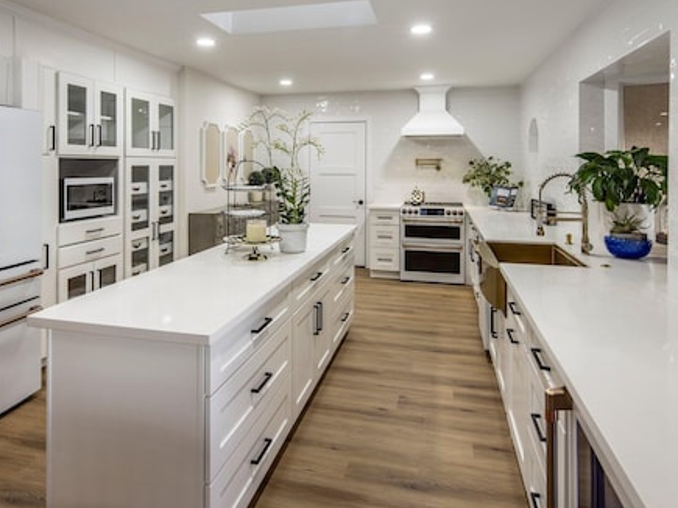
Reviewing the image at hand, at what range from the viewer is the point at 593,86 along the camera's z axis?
11.5ft

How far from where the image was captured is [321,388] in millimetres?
3316

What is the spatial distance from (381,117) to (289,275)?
16.0ft

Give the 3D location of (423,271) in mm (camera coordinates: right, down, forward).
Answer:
(1009, 208, 6403)

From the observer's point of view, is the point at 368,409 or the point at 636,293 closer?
the point at 636,293

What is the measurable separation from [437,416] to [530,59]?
3460mm

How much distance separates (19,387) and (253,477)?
5.78 ft

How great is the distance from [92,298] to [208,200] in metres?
3.63

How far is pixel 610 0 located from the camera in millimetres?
2970

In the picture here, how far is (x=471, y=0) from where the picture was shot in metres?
3.08

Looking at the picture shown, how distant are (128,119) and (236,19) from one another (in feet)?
3.89

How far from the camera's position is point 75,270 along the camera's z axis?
11.8ft

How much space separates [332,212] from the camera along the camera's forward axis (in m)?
7.15

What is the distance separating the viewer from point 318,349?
3158 millimetres

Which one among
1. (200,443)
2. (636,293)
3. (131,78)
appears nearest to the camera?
(200,443)

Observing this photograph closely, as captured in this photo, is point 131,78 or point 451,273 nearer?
point 131,78

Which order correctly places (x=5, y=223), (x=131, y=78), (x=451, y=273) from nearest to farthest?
(x=5, y=223) → (x=131, y=78) → (x=451, y=273)

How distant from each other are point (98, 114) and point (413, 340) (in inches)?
118

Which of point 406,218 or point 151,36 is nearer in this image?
point 151,36

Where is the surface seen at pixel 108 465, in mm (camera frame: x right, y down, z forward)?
(-755, 687, 1710)

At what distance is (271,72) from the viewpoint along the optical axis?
5.32 meters

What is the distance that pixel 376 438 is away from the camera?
2.74m

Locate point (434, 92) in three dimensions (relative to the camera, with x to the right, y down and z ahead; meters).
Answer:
(1.17, -2.00, 6.41)
